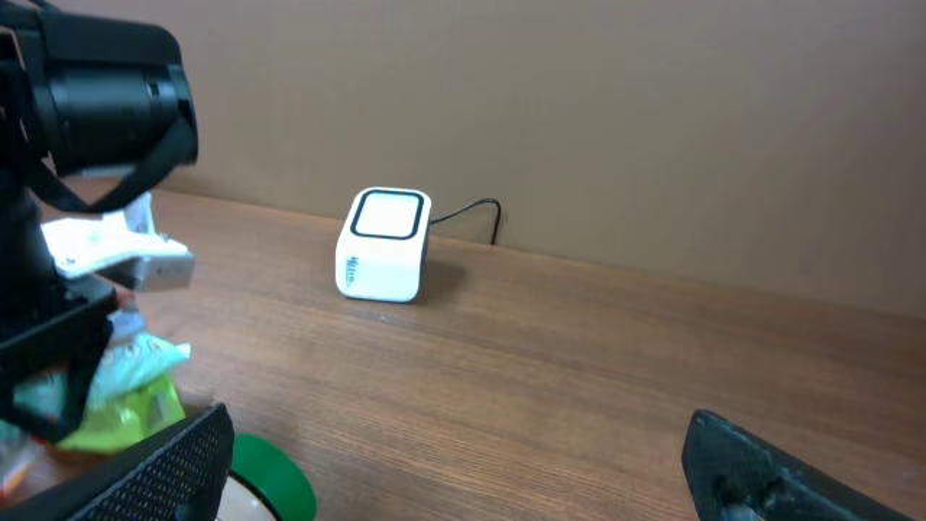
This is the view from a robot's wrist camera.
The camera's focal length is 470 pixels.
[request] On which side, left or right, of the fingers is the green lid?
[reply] left
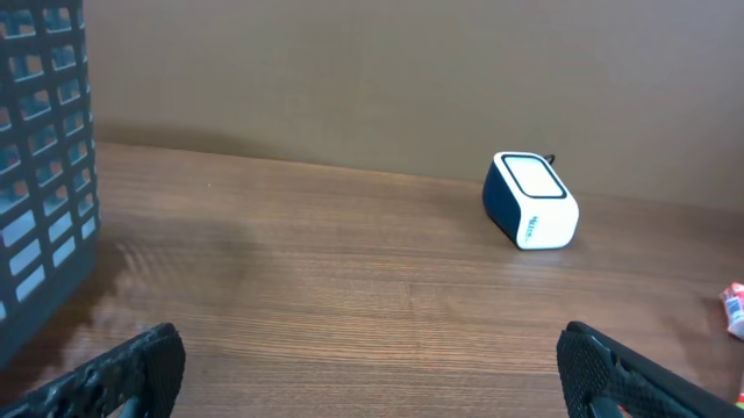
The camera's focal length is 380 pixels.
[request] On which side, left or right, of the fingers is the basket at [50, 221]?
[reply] left
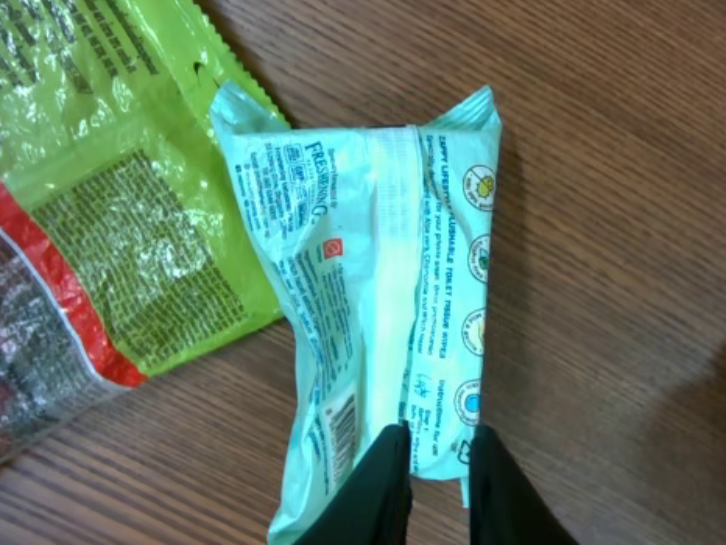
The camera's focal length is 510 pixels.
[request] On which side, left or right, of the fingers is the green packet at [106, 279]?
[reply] left
